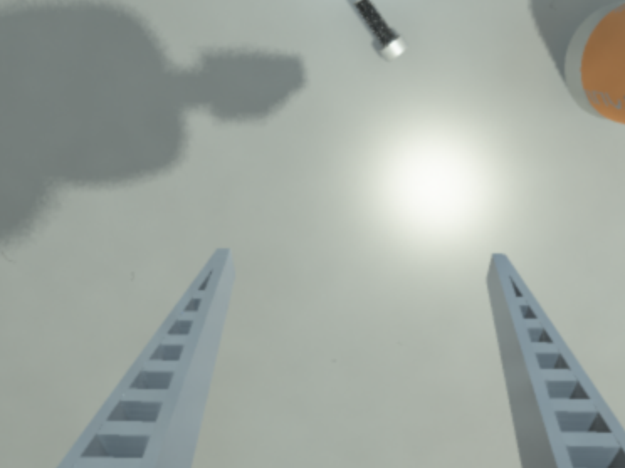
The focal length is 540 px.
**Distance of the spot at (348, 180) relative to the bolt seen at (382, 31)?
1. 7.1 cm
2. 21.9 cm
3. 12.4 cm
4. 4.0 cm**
1. 7.1 cm

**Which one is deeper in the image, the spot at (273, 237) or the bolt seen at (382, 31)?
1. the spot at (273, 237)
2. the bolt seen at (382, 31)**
1. the spot at (273, 237)

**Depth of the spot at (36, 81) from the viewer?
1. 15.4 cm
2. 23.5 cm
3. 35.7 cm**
2. 23.5 cm

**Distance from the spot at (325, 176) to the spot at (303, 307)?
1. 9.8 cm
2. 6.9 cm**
2. 6.9 cm

